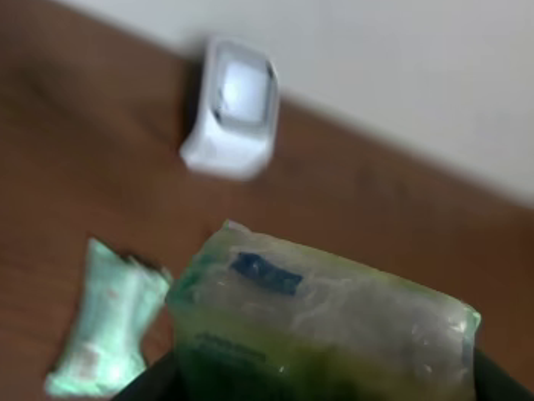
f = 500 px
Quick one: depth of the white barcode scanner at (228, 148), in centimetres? 52.7 centimetres.
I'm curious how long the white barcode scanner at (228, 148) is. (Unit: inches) 5.8 inches.
